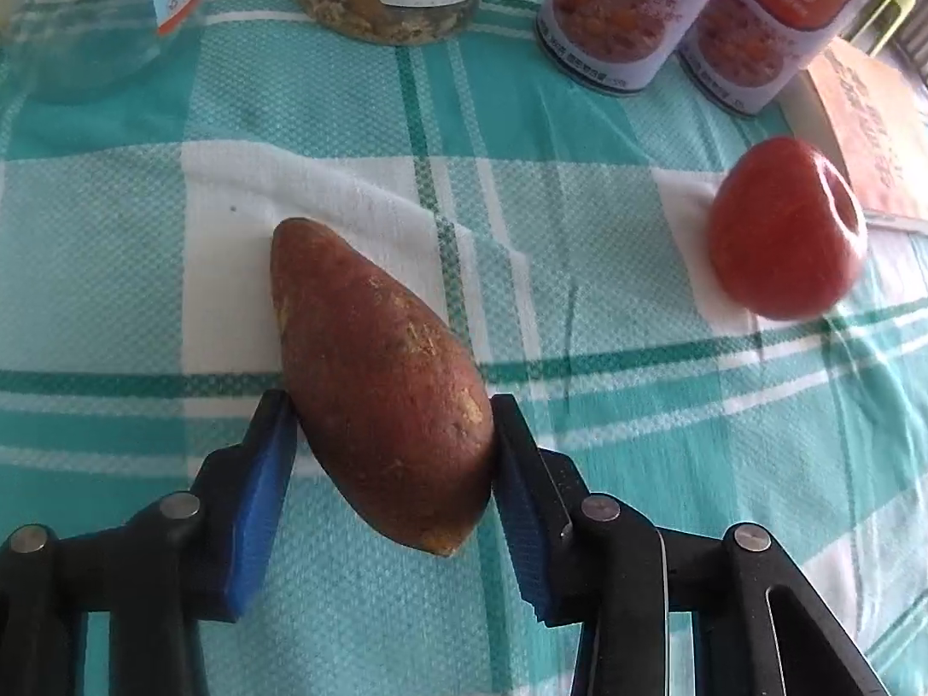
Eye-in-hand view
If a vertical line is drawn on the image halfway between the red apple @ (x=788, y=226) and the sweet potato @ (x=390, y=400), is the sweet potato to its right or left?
Left

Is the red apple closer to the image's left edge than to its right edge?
No

